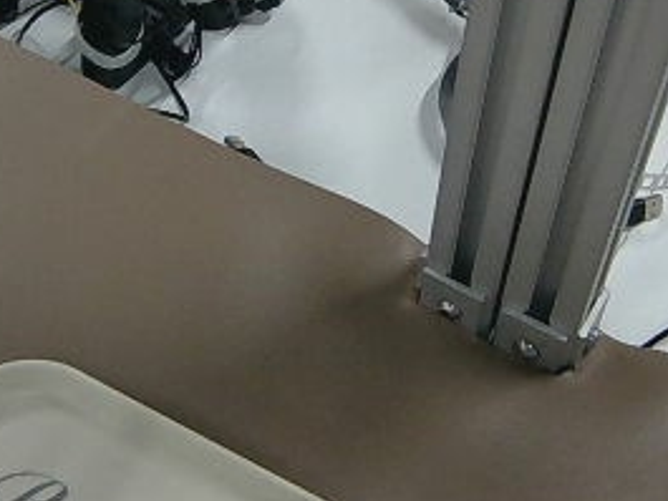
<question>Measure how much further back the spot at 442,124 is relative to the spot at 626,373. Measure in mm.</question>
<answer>223</answer>
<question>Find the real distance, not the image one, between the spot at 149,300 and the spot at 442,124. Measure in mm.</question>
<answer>267</answer>
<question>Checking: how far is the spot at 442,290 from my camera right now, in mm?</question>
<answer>456</answer>
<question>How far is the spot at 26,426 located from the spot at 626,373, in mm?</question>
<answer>225</answer>
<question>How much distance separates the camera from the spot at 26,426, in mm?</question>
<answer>431</answer>
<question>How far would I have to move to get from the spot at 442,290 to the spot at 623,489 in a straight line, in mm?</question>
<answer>94</answer>
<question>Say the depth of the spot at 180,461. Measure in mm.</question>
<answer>424</answer>
